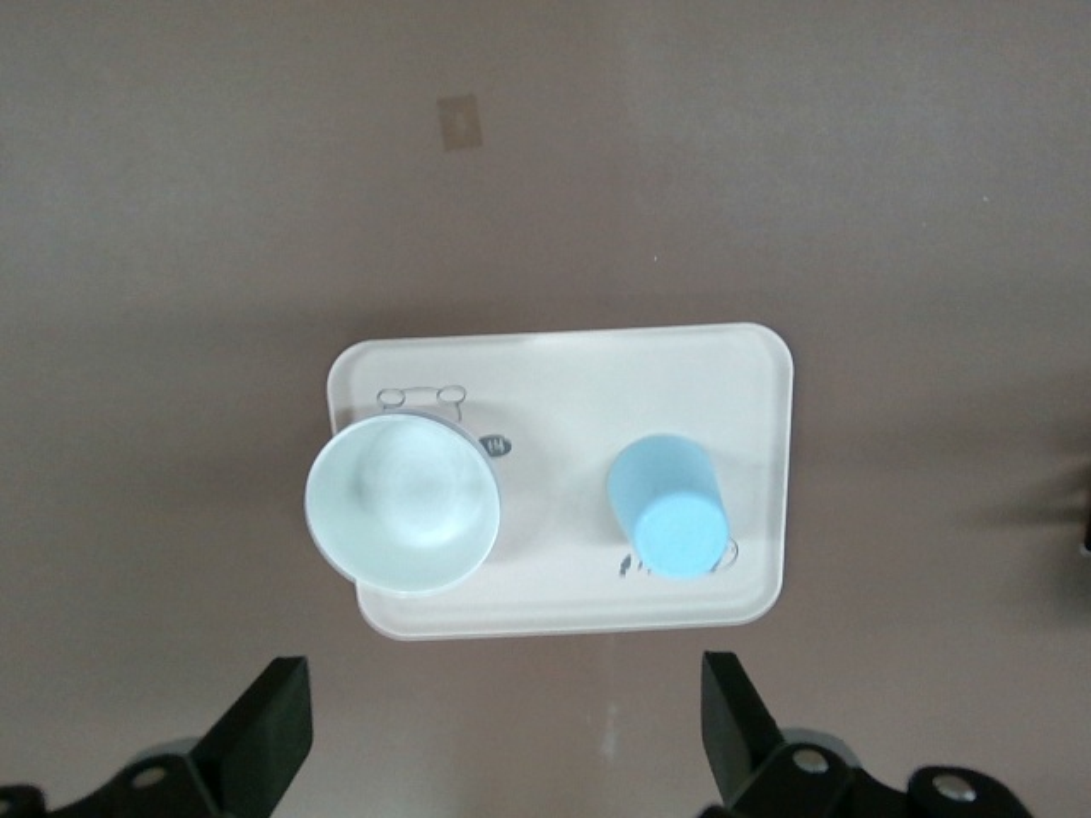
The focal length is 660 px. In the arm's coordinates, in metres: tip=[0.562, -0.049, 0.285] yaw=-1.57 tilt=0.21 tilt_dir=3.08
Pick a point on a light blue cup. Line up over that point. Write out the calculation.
Light blue cup: at (660, 484)
Going straight down, the gripper lands at: (539, 383)
Error right in the image ≈ 0.072 m
Error up in the image ≈ -0.047 m
Image right, in the arm's axes = (cos(yaw), sin(yaw)) = (cos(-1.57), sin(-1.57)) = (0.001, -1.000)
Image up, in the arm's axes = (-sin(yaw), cos(yaw)) = (1.000, 0.001)
Move = error right × image right + error up × image up = 0.072 × (0.001, -1.000) + (-0.047) × (1.000, 0.001) = (-0.047, -0.072) m
Goal = tip + move = (0.562, -0.049) + (-0.047, -0.072) = (0.515, -0.121) m
Distance to move = √((-0.047)² + (-0.072)²) = 0.086 m
Lined up to begin with (within 0.02 m)? 0.086 ≥ 0.02, so no
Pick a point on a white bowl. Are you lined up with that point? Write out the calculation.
White bowl: at (403, 493)
Going straight down, the gripper lands at: (539, 383)
Error right in the image ≈ -0.093 m
Error up in the image ≈ -0.070 m
Image right, in the arm's axes = (cos(yaw), sin(yaw)) = (cos(-1.57), sin(-1.57)) = (0.001, -1.000)
Image up, in the arm's axes = (-sin(yaw), cos(yaw)) = (1.000, 0.001)
Move = error right × image right + error up × image up = -0.093 × (0.001, -1.000) + (-0.070) × (1.000, 0.001) = (-0.070, 0.093) m
Goal = tip + move = (0.562, -0.049) + (-0.070, 0.093) = (0.492, 0.044) m
Distance to move = √((-0.070)² + 0.093²) = 0.116 m
Lined up (within 0.02 m)? 0.116 ≥ 0.02, so no
